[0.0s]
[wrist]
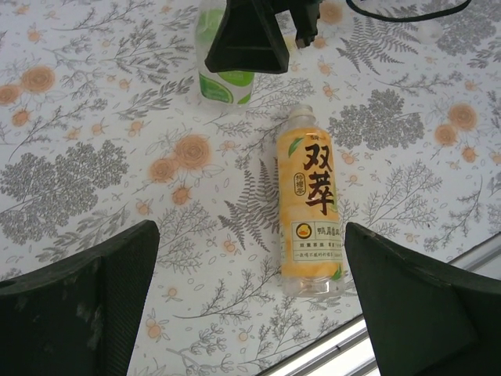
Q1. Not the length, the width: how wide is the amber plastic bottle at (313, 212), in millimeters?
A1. 60 millimetres

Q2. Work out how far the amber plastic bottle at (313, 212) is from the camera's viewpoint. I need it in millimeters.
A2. 302 millimetres

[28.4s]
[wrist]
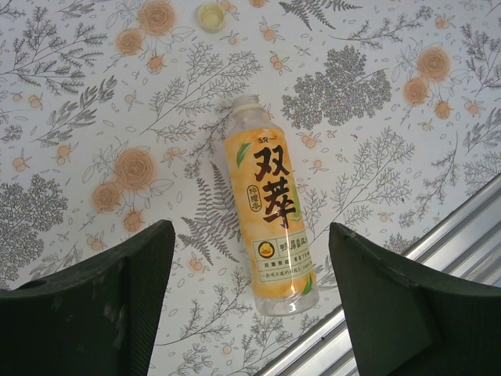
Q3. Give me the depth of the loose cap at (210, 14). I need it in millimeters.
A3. 346 millimetres

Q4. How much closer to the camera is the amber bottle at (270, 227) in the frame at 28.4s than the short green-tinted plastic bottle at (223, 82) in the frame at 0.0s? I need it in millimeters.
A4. 52 millimetres

